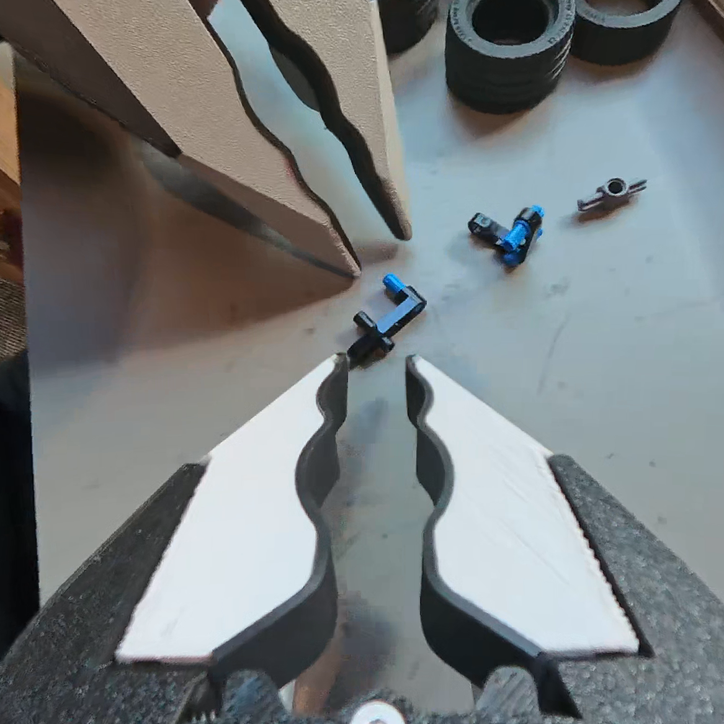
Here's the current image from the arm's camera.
Depth to the grey tabletop at (688,460), please. Report lengths in m. Round it. Use a full sentence.
The grey tabletop at (688,460) has a depth from the camera of 0.14 m.
depth from camera for the spot at pixel (598,433)
Report lengths in m. Round it. Use a full sentence.
The spot at pixel (598,433) has a depth from the camera of 0.15 m.
What's the as-the-crow-flies distance from the spot at pixel (452,237) to the spot at pixel (350,211)? Report lengths in m. Round it. Use a full sentence.
The segment joining the spot at pixel (452,237) and the spot at pixel (350,211) has a length of 0.04 m.
